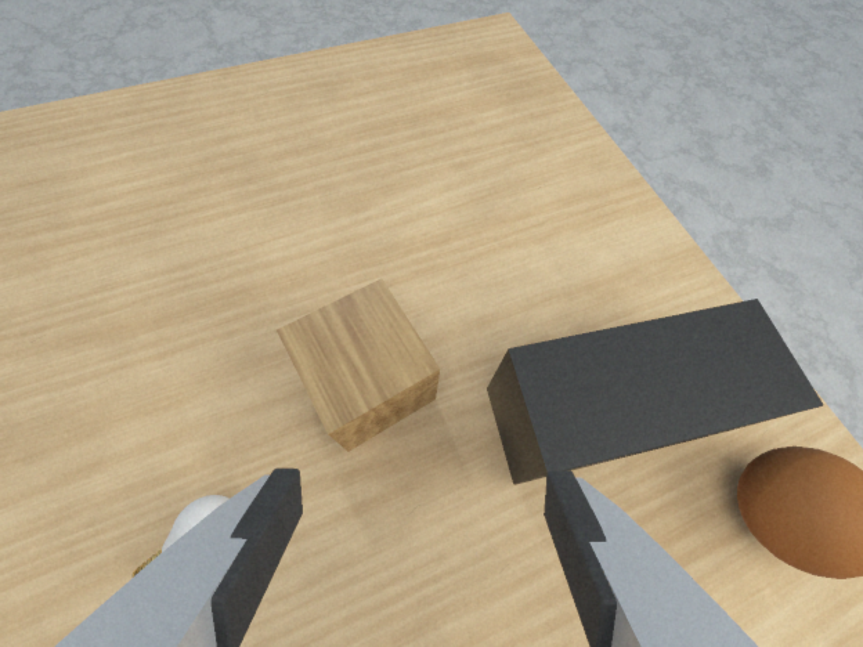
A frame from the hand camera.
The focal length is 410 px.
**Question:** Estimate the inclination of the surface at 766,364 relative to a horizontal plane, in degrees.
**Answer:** 0°

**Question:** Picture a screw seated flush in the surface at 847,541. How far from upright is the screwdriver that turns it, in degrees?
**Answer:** 35°

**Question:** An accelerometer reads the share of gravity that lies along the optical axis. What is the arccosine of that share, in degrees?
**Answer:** 25°

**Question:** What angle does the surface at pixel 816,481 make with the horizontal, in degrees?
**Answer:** 36°

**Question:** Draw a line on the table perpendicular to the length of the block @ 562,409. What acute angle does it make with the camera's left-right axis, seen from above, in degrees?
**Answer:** 74°

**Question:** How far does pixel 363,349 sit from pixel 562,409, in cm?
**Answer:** 9.2 centimeters

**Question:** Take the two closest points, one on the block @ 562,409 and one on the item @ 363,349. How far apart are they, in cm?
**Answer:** 3.1 centimeters

